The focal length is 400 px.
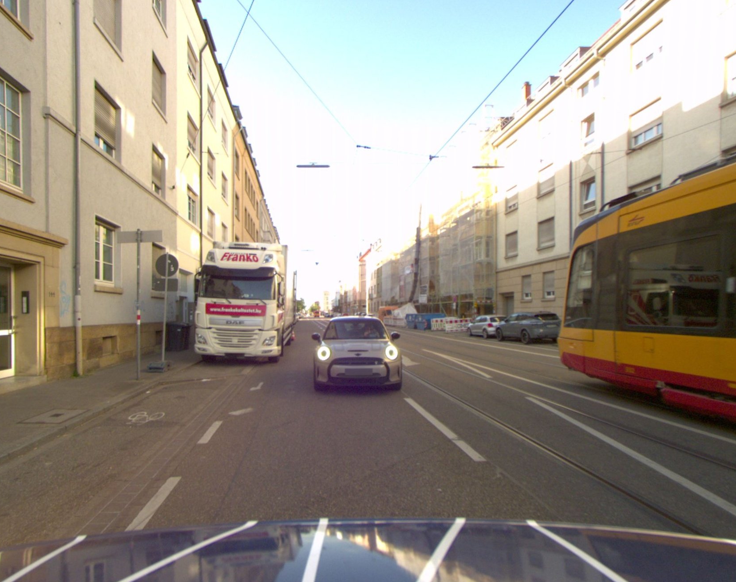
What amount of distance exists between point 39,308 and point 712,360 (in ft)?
35.4

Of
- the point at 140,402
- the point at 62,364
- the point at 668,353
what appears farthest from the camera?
the point at 62,364

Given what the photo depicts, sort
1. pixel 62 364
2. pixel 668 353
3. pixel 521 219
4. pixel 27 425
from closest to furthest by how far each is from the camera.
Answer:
pixel 27 425, pixel 668 353, pixel 62 364, pixel 521 219

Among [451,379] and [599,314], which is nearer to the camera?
[599,314]

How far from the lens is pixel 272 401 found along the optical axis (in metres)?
7.35

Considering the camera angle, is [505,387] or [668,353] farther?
[505,387]

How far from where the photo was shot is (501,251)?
3216 cm

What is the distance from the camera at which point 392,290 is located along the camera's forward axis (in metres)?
61.7

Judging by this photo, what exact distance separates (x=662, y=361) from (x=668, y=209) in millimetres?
2129

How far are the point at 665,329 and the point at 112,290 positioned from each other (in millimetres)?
12166

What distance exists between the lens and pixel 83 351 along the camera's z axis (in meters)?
8.71

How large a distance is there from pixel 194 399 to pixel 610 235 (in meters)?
8.00

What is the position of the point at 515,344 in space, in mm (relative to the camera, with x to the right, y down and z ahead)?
(7432, 2856, 21738)

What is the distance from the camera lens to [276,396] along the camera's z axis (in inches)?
304

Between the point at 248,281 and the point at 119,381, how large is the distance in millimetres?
4256

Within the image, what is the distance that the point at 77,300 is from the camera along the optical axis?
845cm

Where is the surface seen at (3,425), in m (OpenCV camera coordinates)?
(-5.10, 1.87, 4.98)

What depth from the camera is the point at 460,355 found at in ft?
51.3

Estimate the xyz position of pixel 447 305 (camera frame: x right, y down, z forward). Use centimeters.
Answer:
(787, 163, 4284)

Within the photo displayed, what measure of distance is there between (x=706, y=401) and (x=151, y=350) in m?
13.6

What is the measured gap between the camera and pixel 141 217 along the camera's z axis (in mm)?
12286

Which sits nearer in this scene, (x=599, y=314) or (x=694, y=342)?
(x=694, y=342)

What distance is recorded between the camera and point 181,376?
973cm
